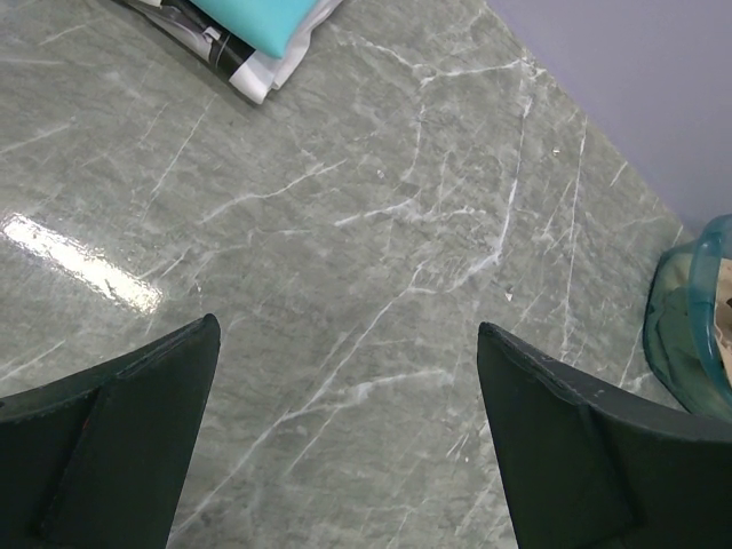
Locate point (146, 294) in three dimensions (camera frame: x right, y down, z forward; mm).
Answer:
(-135, 11, 277)

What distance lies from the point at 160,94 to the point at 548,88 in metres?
0.433

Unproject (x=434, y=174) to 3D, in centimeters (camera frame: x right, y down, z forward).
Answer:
(6.4, -9.5, 41.3)

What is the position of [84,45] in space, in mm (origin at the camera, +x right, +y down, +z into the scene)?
(-177, -147, 279)

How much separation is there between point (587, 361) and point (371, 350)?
0.909 ft

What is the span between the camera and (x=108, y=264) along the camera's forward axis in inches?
10.57

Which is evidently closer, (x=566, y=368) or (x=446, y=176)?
(x=566, y=368)

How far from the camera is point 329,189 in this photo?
0.355 meters

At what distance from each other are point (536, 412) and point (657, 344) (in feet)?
1.788

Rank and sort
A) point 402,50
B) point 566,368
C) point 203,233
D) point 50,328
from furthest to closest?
point 402,50 → point 203,233 → point 50,328 → point 566,368

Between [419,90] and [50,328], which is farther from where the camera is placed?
[419,90]

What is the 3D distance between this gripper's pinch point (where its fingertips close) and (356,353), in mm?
200

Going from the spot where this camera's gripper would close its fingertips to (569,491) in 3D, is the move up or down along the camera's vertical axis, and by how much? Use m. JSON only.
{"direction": "down", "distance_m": 0.022}

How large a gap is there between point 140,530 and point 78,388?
0.123 feet

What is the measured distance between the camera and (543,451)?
0.093m

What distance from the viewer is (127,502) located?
9.4cm

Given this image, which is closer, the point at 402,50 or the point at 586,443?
the point at 586,443

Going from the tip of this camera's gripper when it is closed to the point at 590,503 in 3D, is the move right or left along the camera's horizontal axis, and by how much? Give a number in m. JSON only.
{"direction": "right", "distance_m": 0.044}

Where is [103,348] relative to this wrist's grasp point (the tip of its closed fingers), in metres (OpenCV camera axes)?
(-0.147, 0.024, 0.111)

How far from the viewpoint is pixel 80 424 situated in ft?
0.256

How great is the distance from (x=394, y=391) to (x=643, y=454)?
30.5 centimetres

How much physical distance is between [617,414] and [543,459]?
25 mm

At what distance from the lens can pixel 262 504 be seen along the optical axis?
0.293m

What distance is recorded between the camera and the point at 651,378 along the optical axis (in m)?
0.548

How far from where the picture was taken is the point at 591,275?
51.5cm

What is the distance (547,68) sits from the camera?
0.530 m

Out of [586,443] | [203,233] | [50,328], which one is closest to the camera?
[586,443]
